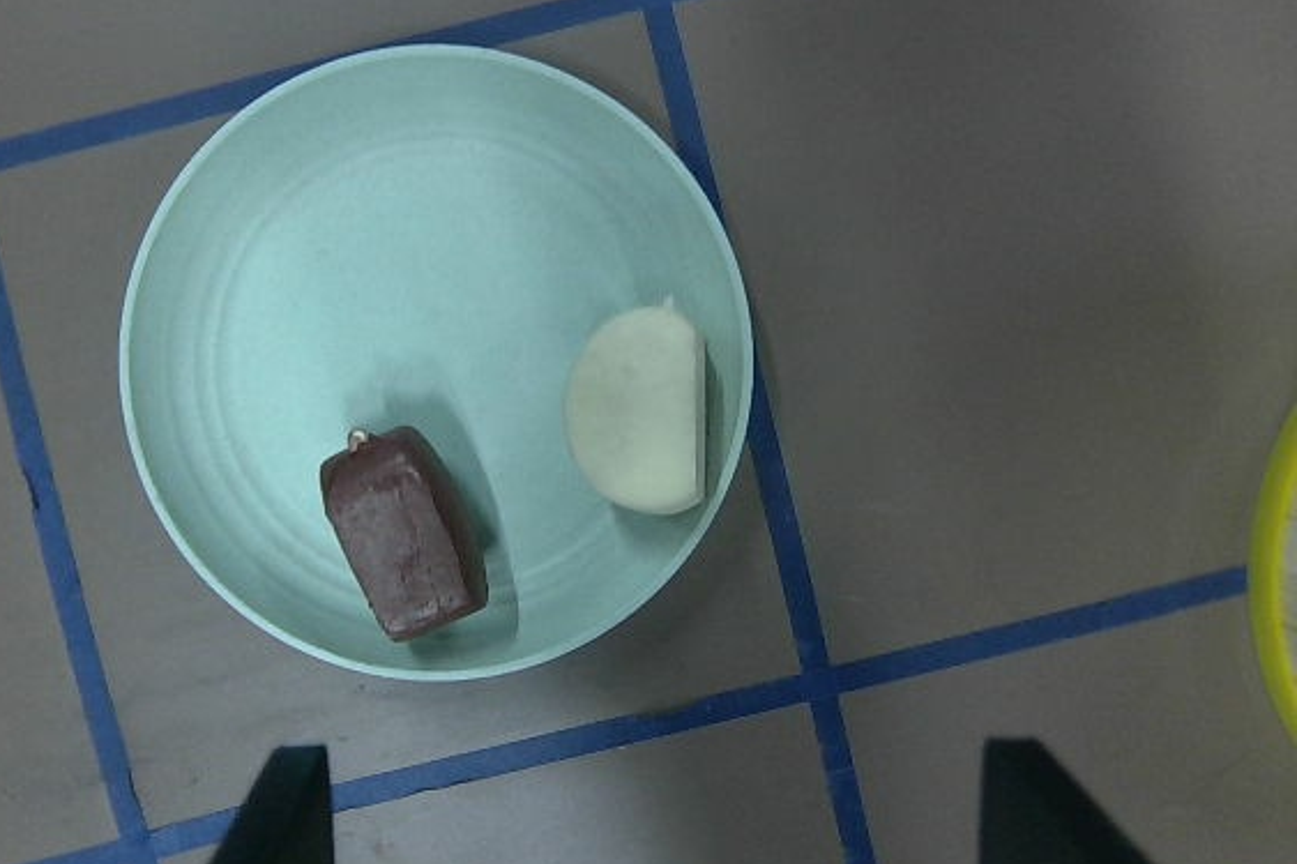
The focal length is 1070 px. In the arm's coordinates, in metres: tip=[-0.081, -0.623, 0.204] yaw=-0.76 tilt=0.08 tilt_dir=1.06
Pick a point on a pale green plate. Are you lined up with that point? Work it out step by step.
Pale green plate: pixel (404, 240)
Where the gripper would land: (615, 541)
Error right in the image: about -0.070 m
Error up in the image: about 0.101 m
Image right, in the arm's axes = (cos(yaw), sin(yaw)) = (cos(-0.76), sin(-0.76)) = (0.725, -0.689)
Image up, in the arm's axes = (-sin(yaw), cos(yaw)) = (0.689, 0.725)
Move = error right * image right + error up * image up = -0.070 * (0.725, -0.689) + 0.101 * (0.689, 0.725) = (0.019, 0.121) m
Goal = tip + move = (-0.081, -0.623) + (0.019, 0.121) = (-0.062, -0.502) m
Length of the move = sqrt(0.019^2 + 0.121^2) = 0.122 m
Lined up (within 0.02 m)? 0.122 >= 0.02, so no
